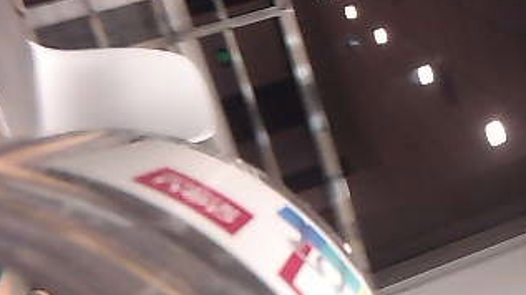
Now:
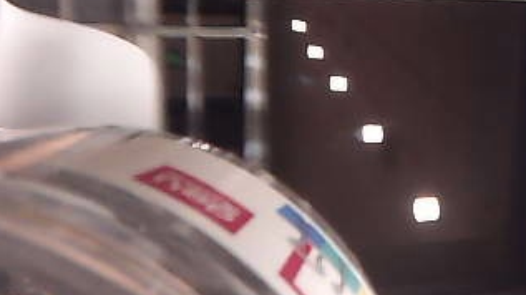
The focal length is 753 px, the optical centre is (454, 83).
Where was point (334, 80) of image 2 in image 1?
[376, 33]
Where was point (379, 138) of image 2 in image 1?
[433, 77]
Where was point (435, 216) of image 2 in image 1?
[506, 136]
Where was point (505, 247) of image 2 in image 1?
out of view
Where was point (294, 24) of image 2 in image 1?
out of view
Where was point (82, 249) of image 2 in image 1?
moved
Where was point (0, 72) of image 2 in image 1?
[59, 114]
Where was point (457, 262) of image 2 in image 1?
out of view
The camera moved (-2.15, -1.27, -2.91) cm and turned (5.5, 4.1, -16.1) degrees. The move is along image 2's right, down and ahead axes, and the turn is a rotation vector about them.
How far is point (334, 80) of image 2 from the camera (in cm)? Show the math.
In image 1: (376, 33)
Lens distortion: small
Without the rotation = (376, 33) rotated by (-5.5, -4.1, 16.1) degrees = (329, 77)
Parallax in x = 329 - 334 = -5 px, too small to triangulate
Estimated depth ≈ 303.0 cm
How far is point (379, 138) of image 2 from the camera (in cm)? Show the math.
In image 1: (433, 77)
Lens distortion: small
Without the rotation = (433, 77) rotated by (-5.5, -4.1, 16.1) degrees = (372, 135)
Parallax in x = 372 - 379 = -7 px, too small to triangulate
Estimated depth ≈ 315.4 cm
